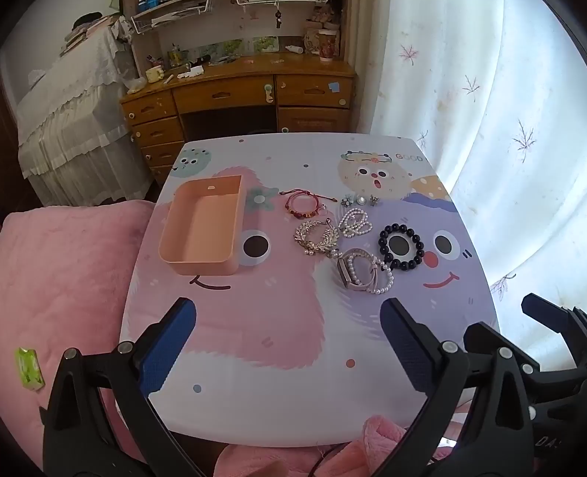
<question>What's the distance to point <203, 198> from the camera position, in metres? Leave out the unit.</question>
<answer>0.434</answer>
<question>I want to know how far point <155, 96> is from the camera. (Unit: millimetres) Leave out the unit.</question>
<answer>806</answer>
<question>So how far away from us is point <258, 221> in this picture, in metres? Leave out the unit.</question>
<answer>0.405</answer>
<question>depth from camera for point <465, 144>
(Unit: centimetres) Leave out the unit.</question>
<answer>35.0</answer>
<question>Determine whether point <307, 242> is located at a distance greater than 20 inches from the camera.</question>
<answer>No.</answer>
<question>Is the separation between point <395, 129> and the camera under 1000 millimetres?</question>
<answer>Yes.</answer>
